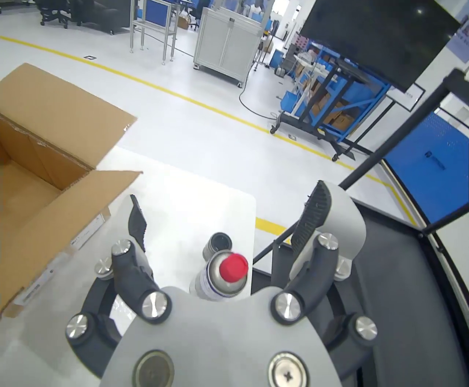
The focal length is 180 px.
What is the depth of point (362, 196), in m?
1.99
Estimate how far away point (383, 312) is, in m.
0.30
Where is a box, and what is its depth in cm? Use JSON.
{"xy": [57, 131], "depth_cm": 28.3}
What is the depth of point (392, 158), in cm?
261.9
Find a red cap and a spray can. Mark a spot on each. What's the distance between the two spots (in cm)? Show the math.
Red cap: at (235, 266), depth ≈ 24.1 cm
Spray can: at (222, 278), depth ≈ 24.5 cm
Offset in the image plane ≈ 2.7 cm
Depth offset = 24.5 − 24.1 = 0.4 cm
Straight-line distance = √(offset in the image plane² + depth offset²) = √(2.7² + 0.4²) = 2.7 cm
